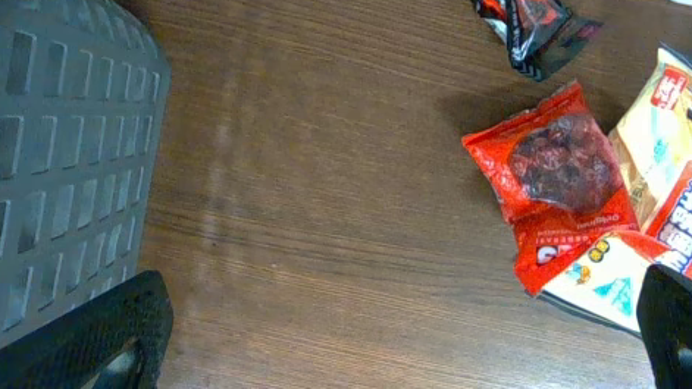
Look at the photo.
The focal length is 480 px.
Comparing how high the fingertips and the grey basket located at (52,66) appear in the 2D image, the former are lower.
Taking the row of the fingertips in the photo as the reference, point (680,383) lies below it.
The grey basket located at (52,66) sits 21.4 cm from the gripper's fingertips.
